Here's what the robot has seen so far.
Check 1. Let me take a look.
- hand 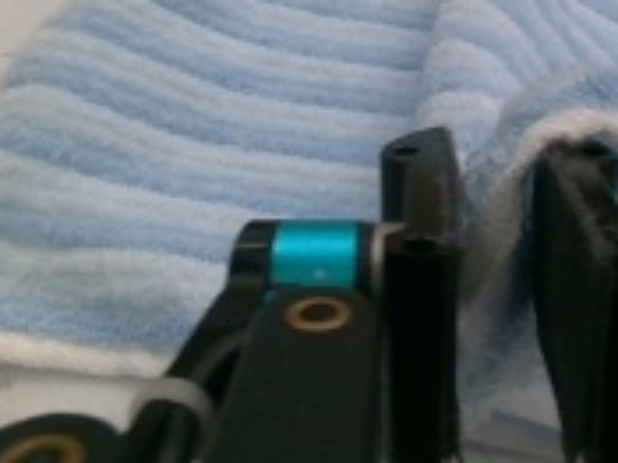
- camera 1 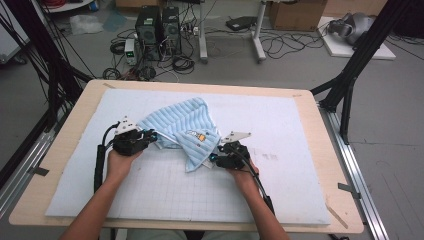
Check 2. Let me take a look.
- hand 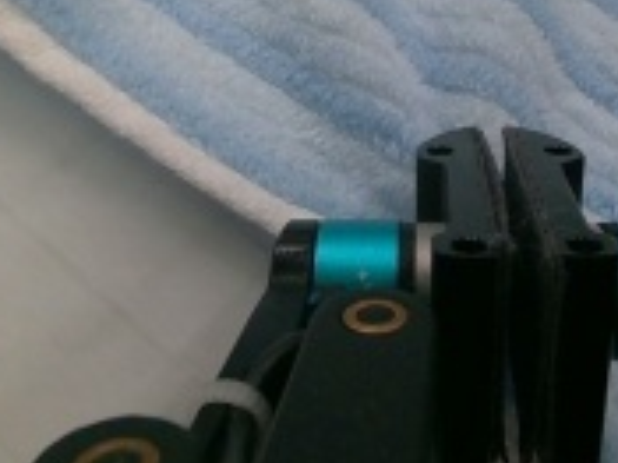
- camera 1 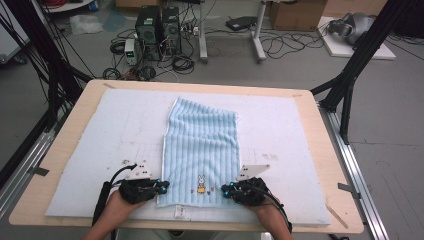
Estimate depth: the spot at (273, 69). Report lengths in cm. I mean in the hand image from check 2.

11.2

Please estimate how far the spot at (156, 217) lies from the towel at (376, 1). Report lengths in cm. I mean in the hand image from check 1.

9.6

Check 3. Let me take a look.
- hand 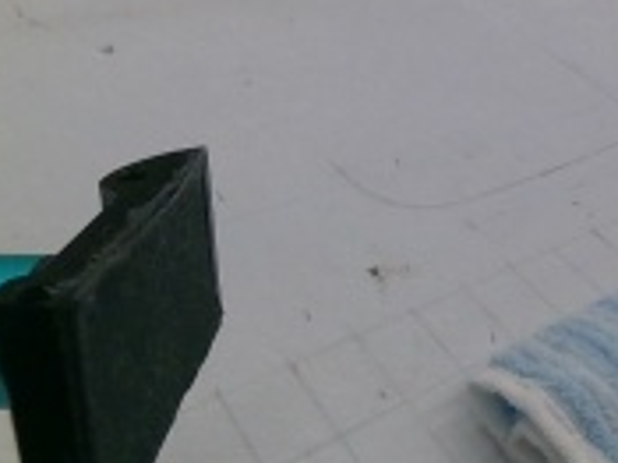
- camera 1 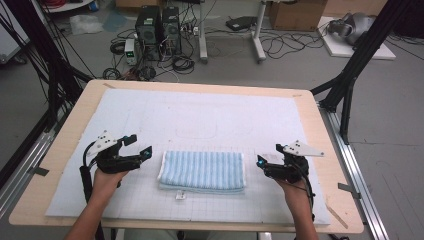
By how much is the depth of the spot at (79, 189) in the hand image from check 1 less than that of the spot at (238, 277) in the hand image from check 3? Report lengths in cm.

4.3

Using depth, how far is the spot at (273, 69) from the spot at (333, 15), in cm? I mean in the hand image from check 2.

1.5

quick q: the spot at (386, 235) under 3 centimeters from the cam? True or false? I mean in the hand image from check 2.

False

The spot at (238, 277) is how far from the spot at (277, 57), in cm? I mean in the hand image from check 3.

13.1

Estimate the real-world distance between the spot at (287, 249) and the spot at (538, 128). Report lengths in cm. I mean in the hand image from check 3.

12.9

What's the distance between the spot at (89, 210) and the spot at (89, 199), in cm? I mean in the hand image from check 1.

0.3

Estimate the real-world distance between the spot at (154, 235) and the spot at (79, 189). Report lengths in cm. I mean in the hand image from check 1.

2.2

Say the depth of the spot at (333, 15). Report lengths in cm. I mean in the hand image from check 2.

11.9

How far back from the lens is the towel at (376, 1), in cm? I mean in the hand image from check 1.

22.6

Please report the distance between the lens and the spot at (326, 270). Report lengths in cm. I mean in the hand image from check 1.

8.4

